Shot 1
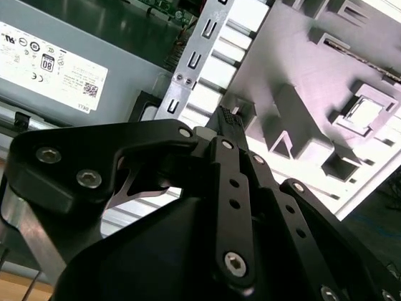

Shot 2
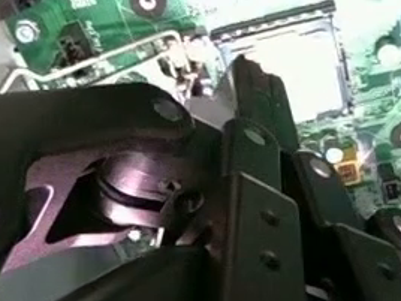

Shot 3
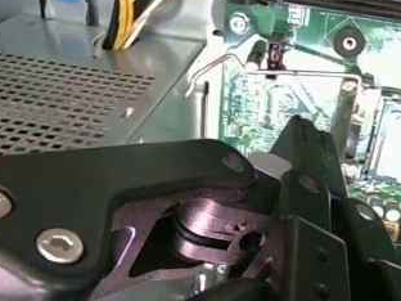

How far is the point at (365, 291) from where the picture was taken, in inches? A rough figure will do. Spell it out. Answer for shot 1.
three inches
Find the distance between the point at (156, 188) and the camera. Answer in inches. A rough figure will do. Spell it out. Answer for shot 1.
four inches
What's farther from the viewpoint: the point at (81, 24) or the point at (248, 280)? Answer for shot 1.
the point at (81, 24)
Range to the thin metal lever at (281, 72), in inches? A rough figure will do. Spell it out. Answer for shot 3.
eight inches
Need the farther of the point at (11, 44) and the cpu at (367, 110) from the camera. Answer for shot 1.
the cpu at (367, 110)
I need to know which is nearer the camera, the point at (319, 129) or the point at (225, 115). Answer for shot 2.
the point at (225, 115)
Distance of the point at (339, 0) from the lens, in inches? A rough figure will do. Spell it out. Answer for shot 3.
seven inches
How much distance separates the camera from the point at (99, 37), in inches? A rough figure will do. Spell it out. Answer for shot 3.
eight inches
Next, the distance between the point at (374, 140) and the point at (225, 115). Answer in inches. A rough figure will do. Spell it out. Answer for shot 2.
four inches
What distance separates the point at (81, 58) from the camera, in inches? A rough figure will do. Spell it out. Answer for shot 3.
eight inches
